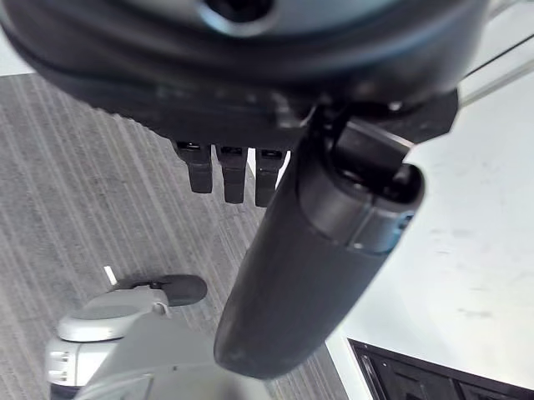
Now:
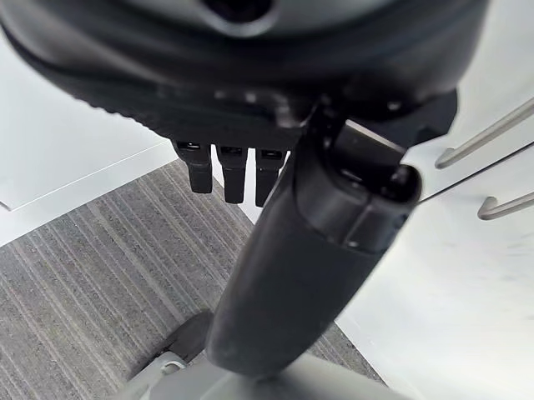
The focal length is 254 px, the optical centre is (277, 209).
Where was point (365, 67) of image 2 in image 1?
on the gripper
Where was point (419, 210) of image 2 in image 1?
hidden
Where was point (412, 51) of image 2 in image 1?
on the gripper
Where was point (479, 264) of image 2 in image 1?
hidden
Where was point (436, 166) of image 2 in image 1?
hidden
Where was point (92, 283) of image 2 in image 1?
[82, 142]
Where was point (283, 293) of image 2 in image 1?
on the gripper
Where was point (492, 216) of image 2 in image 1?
hidden
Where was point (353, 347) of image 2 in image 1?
hidden
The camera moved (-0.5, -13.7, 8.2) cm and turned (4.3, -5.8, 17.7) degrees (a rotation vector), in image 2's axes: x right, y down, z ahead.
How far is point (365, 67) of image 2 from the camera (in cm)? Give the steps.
In image 1: it moves with the camera, so can't triangulate
Depth ≈ 4.5 cm
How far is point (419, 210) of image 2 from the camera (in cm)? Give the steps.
In image 1: hidden, so can't triangulate
Depth ≈ 29.6 cm
